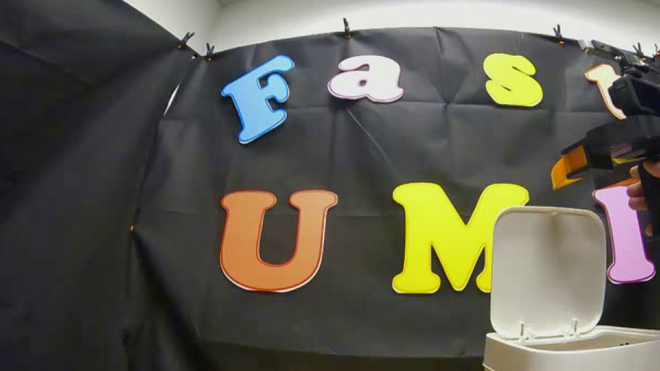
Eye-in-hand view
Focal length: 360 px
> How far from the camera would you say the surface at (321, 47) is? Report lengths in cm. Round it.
113 cm
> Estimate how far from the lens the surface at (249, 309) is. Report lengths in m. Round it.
0.78 m
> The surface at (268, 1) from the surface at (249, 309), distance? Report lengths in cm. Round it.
181 cm
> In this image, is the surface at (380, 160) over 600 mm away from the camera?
Yep
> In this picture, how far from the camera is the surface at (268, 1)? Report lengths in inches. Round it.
67 in
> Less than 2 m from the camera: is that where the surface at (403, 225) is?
Yep
